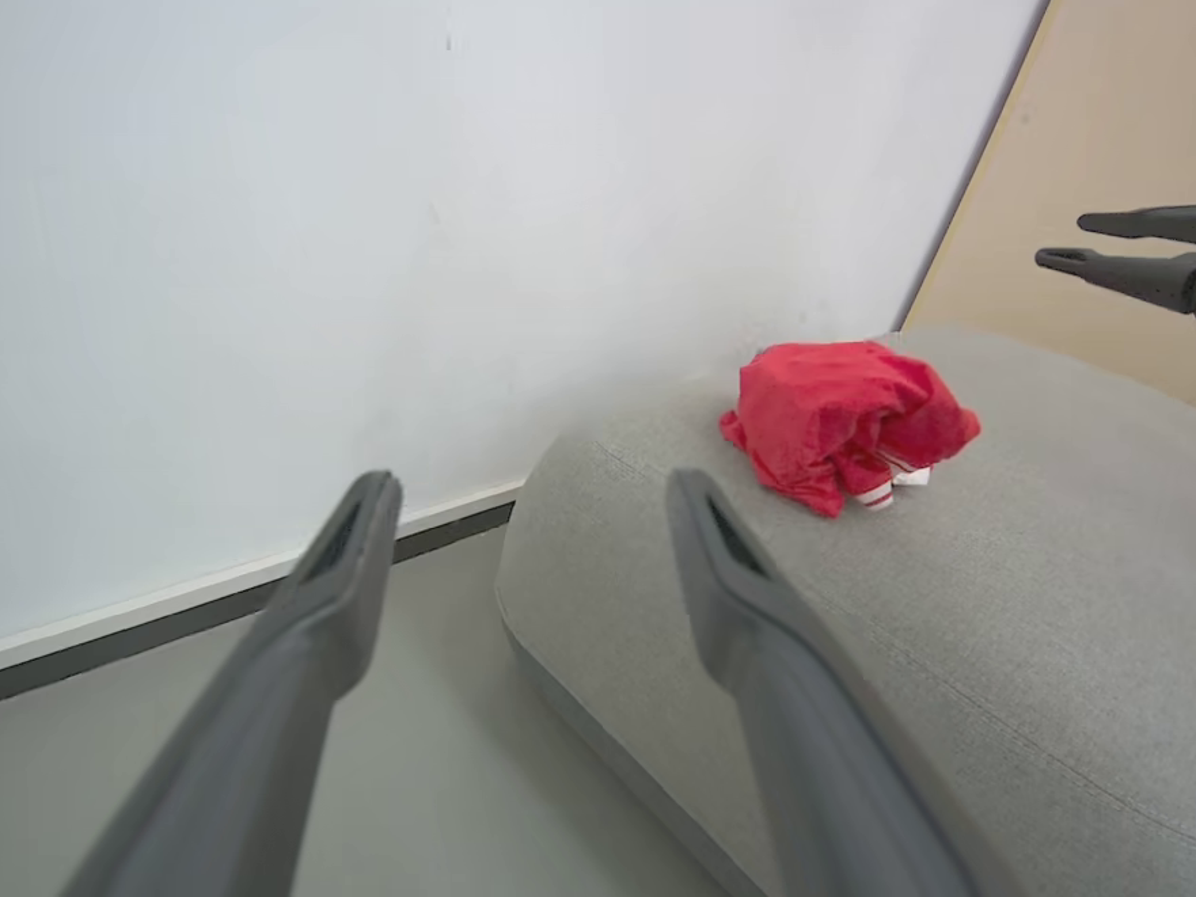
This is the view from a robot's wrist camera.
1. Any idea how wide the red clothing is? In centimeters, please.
14.2 cm
